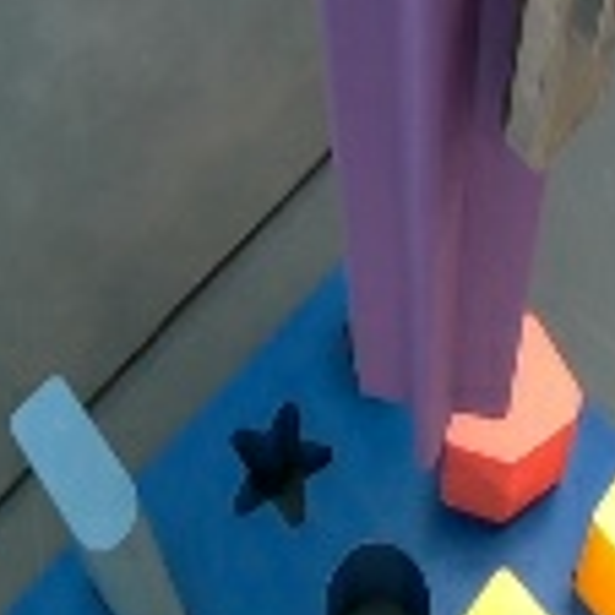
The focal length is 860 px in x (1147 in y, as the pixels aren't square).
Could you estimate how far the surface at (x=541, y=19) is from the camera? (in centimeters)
It's roughly 11.2 centimeters from the lens.
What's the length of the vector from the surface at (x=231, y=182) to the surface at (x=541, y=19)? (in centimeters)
Estimated: 38.8 centimeters.
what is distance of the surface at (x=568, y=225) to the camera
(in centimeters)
Somewhere near 49.2 centimeters.
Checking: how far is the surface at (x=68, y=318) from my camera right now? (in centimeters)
Estimated at 45.2 centimeters.
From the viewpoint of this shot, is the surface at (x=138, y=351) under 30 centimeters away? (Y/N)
N.
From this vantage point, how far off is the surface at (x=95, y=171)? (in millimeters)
454 millimeters or so.
